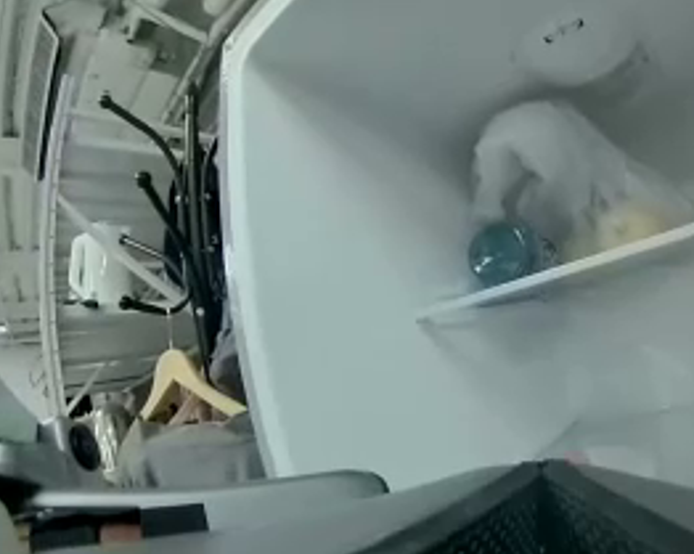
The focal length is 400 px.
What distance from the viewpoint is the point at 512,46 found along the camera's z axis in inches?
12.14

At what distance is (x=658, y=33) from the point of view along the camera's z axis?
0.26 metres

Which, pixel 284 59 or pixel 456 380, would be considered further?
pixel 456 380

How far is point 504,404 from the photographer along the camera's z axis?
41.3cm

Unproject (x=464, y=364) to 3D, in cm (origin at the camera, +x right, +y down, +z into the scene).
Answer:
(11.4, 9.0, 39.6)

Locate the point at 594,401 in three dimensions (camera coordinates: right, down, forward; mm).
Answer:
(337, 186, 483)

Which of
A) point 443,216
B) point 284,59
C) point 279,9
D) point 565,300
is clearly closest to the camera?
point 279,9

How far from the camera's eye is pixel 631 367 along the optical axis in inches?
17.33

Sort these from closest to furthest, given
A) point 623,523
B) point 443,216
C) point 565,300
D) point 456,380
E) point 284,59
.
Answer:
point 623,523 → point 284,59 → point 456,380 → point 443,216 → point 565,300

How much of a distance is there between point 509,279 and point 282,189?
0.20 m

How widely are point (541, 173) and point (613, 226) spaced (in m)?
0.10

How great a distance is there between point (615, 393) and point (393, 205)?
0.40m

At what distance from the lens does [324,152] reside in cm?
36.2

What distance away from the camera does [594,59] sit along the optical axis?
12.07 inches

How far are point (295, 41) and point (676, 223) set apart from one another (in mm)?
411

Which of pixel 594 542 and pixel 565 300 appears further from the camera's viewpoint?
pixel 565 300

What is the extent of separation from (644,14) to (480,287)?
0.30m

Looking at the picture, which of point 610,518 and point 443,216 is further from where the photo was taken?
point 443,216

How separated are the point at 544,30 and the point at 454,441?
38.0cm

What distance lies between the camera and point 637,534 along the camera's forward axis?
0.175 feet

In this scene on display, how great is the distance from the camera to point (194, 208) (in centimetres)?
73.7

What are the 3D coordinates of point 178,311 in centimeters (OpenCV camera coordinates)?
(-28.9, 5.6, 74.2)

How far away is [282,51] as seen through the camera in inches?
12.79
